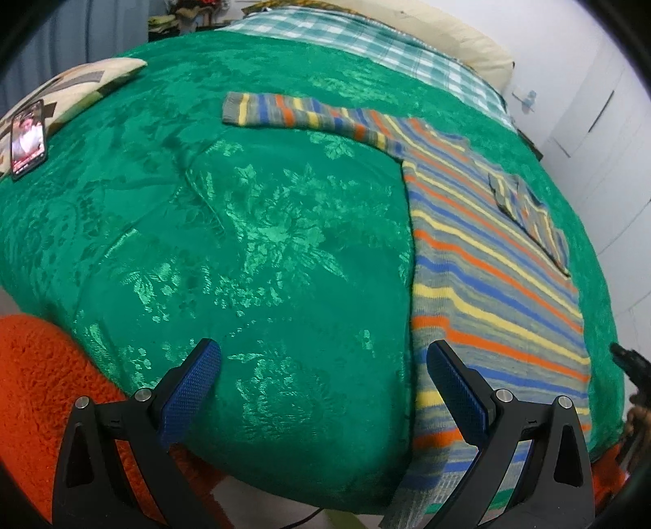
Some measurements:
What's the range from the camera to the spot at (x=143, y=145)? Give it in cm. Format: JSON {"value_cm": 19.3}
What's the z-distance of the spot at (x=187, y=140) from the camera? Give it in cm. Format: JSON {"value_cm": 20.8}
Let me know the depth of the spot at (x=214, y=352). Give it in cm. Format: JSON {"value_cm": 10.6}
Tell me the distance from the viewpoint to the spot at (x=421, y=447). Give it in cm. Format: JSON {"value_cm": 11.3}
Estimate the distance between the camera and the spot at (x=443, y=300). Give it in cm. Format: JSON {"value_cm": 17.8}
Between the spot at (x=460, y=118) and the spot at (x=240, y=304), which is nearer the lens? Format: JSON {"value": "spot at (x=240, y=304)"}
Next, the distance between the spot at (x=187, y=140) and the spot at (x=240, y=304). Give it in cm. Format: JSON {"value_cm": 19.2}
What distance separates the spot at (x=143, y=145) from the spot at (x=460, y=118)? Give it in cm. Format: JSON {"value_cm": 75.2}
